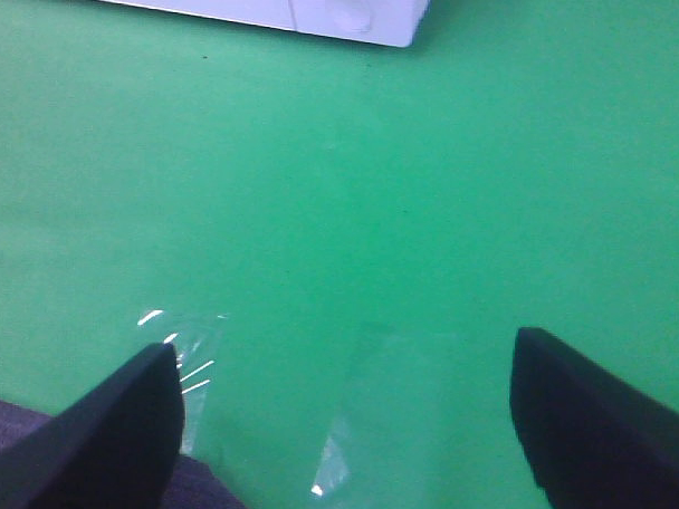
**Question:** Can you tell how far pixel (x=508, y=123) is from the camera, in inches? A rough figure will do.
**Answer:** approximately 15 in

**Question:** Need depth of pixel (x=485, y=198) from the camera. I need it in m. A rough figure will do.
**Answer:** approximately 0.37 m

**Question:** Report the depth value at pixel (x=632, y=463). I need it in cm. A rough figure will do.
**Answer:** approximately 8 cm

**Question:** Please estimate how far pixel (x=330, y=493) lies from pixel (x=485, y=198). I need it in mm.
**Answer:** approximately 205 mm

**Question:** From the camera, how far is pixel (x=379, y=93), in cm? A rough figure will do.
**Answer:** approximately 41 cm

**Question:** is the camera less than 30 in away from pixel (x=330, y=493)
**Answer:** yes

